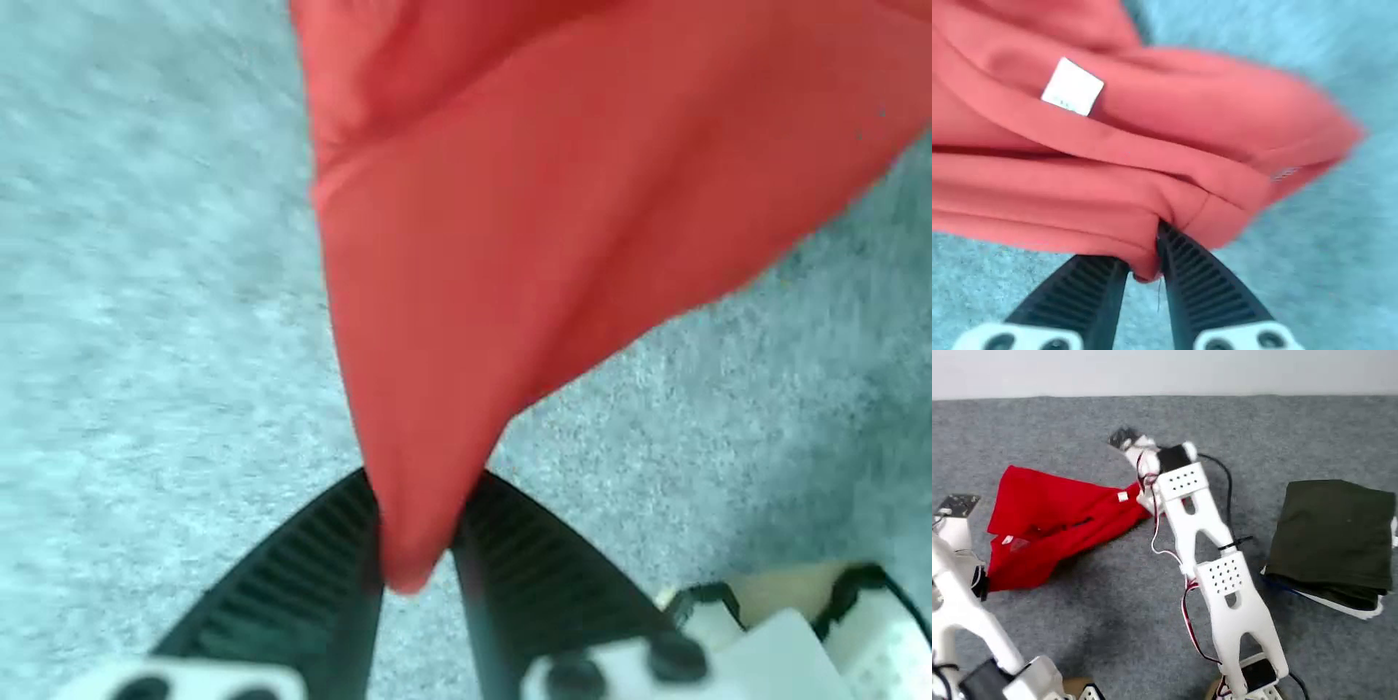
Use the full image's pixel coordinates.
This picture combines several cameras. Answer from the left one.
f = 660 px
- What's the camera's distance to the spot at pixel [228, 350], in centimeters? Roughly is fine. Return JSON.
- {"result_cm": 19}
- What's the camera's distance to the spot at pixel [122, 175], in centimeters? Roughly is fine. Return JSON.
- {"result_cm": 17}
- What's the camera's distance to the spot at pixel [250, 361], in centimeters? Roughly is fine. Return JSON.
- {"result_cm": 20}
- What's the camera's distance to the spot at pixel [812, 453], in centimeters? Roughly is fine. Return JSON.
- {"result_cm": 20}
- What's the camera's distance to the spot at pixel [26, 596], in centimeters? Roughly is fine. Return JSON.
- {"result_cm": 23}
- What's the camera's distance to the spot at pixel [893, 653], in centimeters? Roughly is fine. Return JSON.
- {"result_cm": 21}
